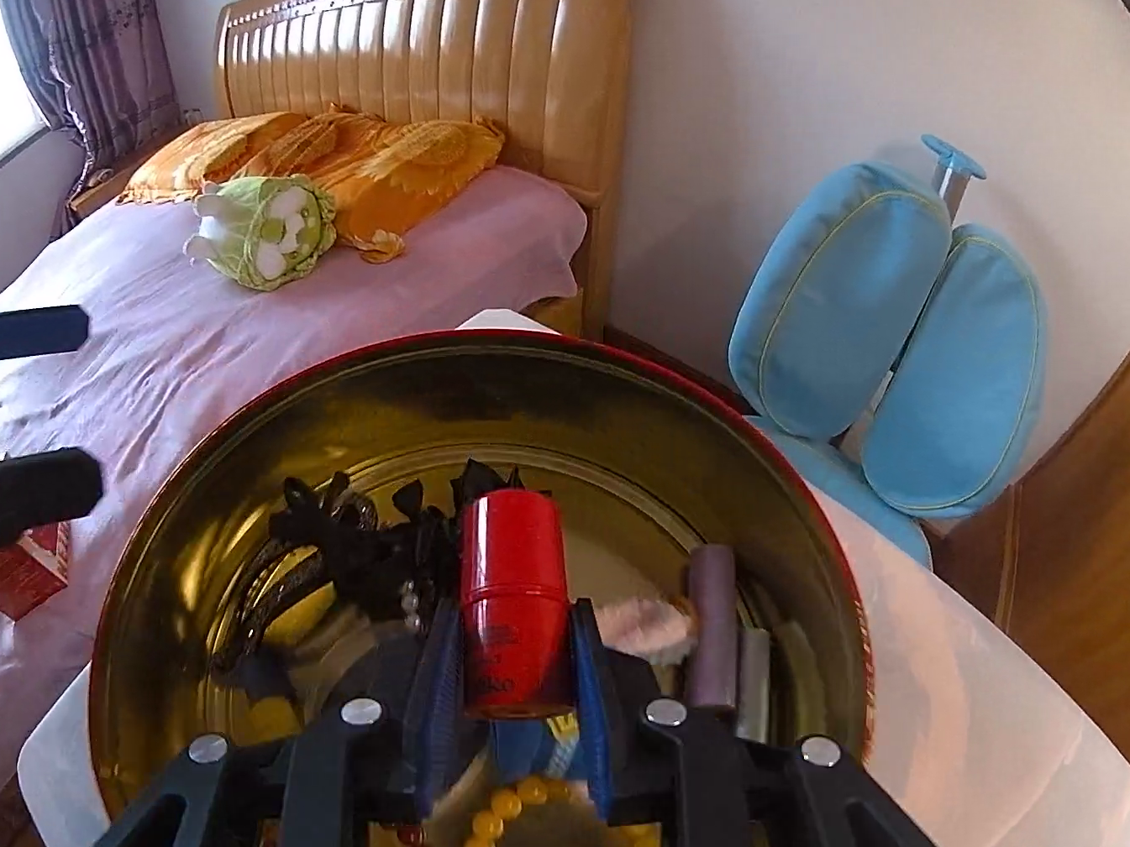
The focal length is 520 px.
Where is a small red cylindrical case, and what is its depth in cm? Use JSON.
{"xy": [514, 598], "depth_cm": 11.1}
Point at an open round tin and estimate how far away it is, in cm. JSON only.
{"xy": [808, 530], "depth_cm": 16.6}
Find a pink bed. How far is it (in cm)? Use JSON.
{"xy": [195, 329], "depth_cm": 73.3}
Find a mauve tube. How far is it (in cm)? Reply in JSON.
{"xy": [712, 632], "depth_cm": 19.6}
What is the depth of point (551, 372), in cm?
22.0
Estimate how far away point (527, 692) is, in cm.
10.1
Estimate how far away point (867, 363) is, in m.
0.523
